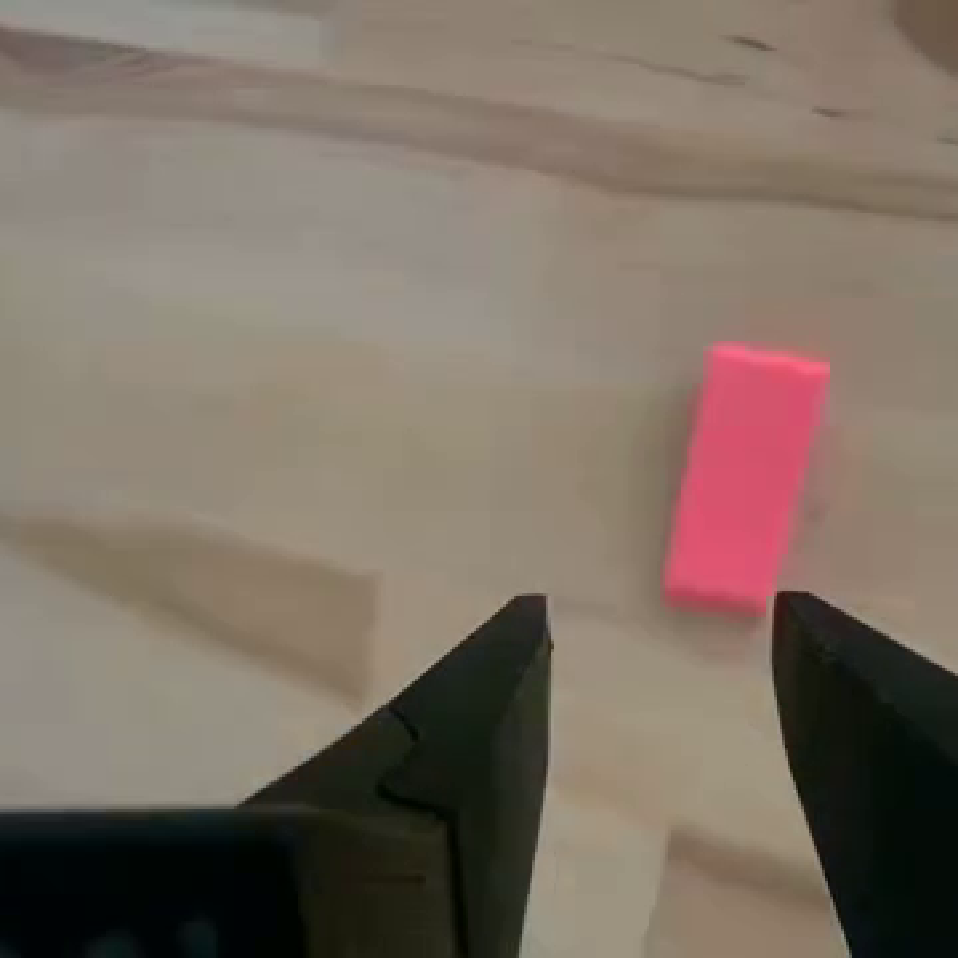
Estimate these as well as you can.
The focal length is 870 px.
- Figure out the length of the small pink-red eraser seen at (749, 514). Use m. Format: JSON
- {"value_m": 0.048}
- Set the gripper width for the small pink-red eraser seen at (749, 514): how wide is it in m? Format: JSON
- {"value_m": 0.020}
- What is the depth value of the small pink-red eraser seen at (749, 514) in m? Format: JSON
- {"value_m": 0.152}
